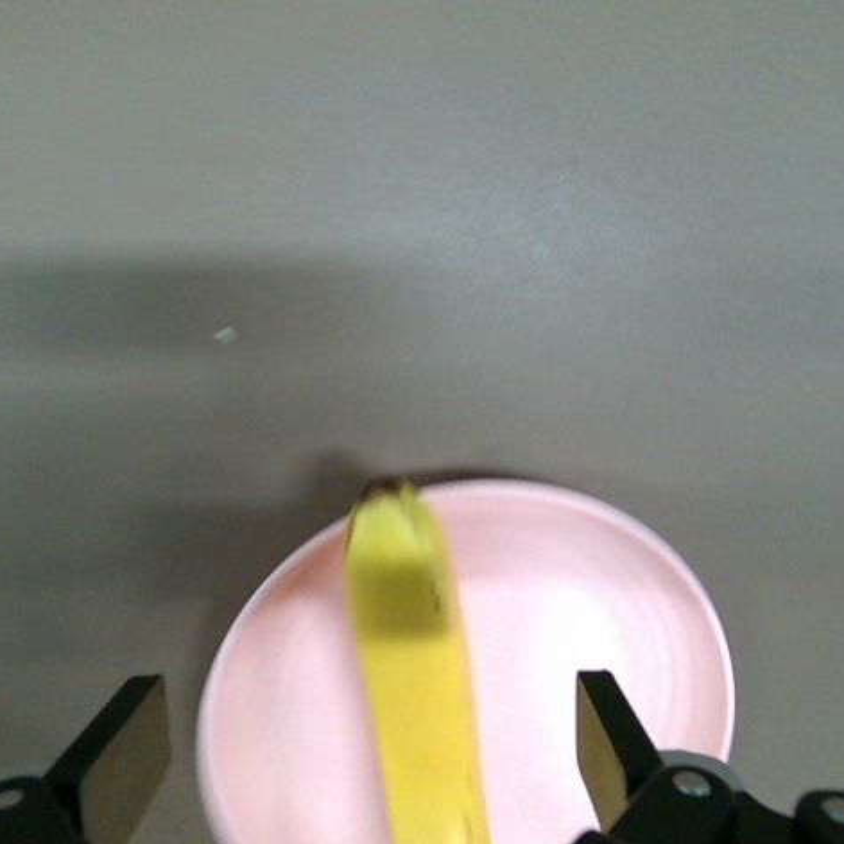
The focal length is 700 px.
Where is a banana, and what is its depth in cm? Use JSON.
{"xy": [411, 662], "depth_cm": 24.3}
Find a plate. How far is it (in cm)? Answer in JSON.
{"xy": [594, 611], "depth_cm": 26.1}
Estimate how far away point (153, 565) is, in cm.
25.2
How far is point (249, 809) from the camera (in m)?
0.259
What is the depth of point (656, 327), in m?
0.251
